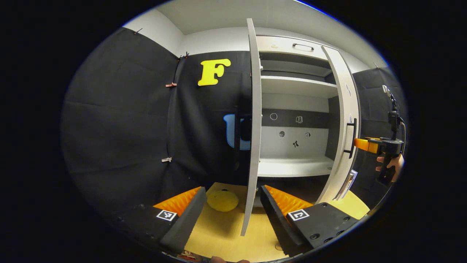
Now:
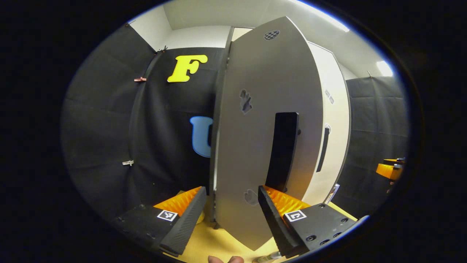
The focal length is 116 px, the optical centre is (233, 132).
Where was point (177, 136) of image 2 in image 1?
[212, 133]
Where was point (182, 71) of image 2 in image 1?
[209, 75]
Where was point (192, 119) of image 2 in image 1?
[225, 117]
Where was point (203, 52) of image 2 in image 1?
[225, 56]
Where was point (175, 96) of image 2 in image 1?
[207, 98]
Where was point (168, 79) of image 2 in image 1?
[199, 83]
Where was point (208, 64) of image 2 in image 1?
[232, 67]
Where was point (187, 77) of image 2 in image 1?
[216, 80]
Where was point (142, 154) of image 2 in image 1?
[179, 151]
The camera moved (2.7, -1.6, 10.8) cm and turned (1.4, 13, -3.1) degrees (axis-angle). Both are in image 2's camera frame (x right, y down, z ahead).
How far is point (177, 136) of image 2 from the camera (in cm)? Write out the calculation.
Match in image 1: (212, 133)
Lens distortion: too large to triangulate
Estimated depth ≈ 75.3 cm
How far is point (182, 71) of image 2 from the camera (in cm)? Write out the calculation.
Match in image 1: (209, 75)
Lens distortion: too large to triangulate
Estimated depth ≈ 72.3 cm
